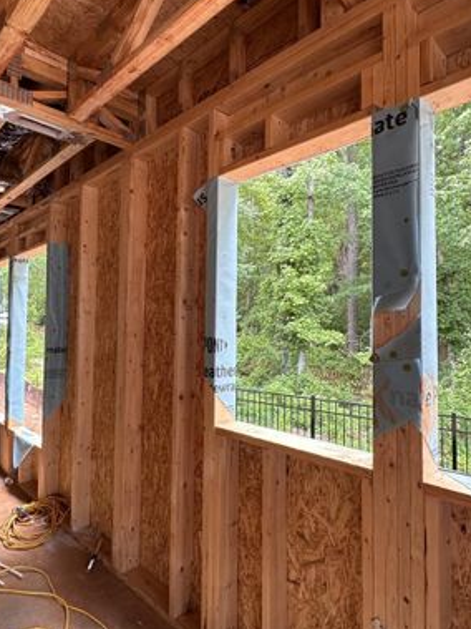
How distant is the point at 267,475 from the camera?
1881 millimetres

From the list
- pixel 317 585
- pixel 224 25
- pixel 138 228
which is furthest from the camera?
pixel 138 228

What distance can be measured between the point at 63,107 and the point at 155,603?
3.09m

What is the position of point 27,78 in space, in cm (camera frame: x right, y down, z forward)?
(-130, -146, 236)

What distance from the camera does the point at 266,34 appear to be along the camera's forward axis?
2.07m

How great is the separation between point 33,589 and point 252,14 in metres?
3.57

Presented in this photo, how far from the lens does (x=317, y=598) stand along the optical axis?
5.78ft

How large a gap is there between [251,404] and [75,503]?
4.70 meters

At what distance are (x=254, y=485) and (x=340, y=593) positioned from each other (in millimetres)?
549

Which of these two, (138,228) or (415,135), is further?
(138,228)

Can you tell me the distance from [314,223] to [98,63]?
1001 centimetres

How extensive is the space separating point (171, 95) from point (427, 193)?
1887mm

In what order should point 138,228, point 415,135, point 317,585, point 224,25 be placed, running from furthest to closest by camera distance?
1. point 138,228
2. point 224,25
3. point 317,585
4. point 415,135

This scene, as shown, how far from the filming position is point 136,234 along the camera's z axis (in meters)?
2.69

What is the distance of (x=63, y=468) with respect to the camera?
347cm

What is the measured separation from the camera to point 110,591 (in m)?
2.47

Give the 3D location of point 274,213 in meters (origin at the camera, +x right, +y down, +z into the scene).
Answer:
(1.10, -3.08, 12.42)

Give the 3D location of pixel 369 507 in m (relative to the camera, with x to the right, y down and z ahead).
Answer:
(0.47, 0.70, 1.52)

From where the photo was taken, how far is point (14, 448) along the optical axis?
4111 mm

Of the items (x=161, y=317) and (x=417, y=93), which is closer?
(x=417, y=93)

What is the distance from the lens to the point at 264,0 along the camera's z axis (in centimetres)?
201

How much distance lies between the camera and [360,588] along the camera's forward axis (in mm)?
1643

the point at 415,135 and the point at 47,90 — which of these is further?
the point at 47,90
